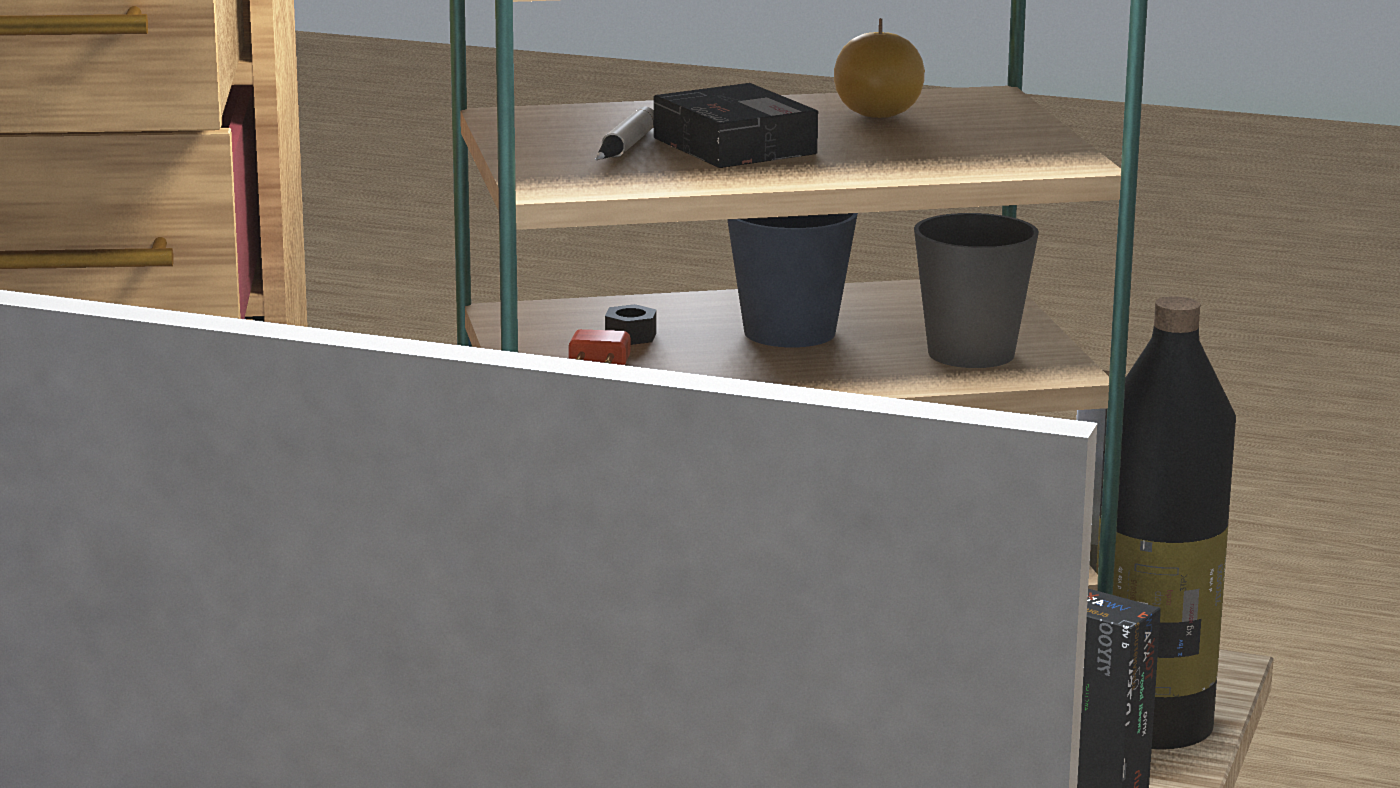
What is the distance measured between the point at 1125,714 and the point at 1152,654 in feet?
0.14

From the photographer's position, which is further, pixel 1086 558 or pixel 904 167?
pixel 904 167

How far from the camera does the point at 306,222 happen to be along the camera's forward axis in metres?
5.48

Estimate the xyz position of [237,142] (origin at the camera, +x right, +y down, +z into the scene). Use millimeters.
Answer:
(-292, -159, 1830)

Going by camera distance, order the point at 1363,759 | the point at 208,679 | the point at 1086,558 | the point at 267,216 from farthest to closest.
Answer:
the point at 1363,759, the point at 267,216, the point at 208,679, the point at 1086,558

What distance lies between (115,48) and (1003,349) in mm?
599

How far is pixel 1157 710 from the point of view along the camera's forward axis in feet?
6.56

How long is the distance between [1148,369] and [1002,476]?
675 millimetres

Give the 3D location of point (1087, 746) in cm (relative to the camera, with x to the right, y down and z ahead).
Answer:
(24.5, 22.3, 183.1)

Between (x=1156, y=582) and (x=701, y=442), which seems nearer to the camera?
(x=701, y=442)

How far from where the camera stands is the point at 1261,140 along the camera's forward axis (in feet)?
20.01

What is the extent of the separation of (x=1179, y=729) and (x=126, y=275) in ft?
2.57

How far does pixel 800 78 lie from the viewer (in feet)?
21.66

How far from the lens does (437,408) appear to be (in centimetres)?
138.1

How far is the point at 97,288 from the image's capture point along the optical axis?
177.4cm

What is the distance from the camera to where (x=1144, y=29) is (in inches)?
69.58

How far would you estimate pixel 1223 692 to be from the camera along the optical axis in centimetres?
209.7
